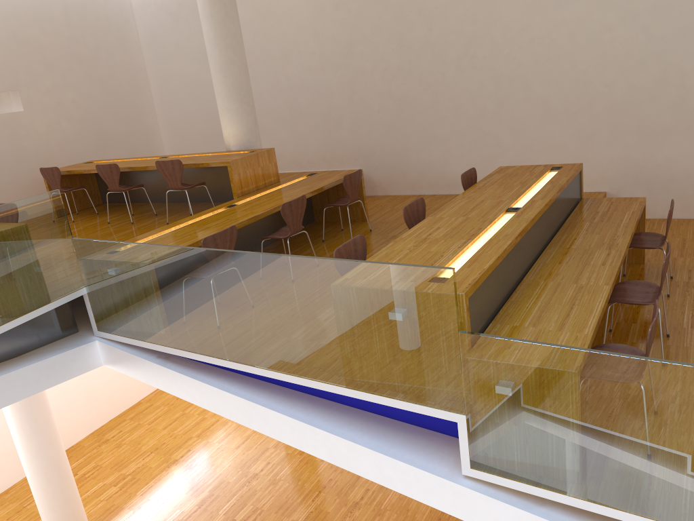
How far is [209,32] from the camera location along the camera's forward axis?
6.63 m

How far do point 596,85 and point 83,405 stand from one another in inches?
318

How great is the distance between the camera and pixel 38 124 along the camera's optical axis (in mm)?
8131

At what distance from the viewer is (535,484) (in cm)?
288

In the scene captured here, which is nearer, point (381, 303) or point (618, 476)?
point (618, 476)

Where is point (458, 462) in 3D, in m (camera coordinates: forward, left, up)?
(3.24, -0.60, -1.09)

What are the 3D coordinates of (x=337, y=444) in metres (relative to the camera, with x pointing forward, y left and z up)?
(3.51, 0.05, -1.08)

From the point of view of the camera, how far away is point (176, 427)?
29.0 ft

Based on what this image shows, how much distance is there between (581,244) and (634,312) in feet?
2.39

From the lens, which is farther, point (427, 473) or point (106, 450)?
point (106, 450)

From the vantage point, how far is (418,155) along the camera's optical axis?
7.77 meters

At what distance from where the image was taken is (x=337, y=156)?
8.38m

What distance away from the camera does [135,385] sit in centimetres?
969

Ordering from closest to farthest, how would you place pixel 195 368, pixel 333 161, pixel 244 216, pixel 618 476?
pixel 618 476 < pixel 195 368 < pixel 244 216 < pixel 333 161

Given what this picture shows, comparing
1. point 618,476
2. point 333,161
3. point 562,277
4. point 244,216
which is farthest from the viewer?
point 333,161

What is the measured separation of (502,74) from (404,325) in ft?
15.9

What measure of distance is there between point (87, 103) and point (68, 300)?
17.1 ft

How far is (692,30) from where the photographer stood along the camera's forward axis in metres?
5.89

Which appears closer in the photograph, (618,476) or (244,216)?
(618,476)

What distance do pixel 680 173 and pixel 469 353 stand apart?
4766 mm

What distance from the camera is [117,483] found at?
7.75 m

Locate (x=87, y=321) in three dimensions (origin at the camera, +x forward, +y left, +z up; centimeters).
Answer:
(512, 222, -52)

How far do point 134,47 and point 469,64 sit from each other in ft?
17.8
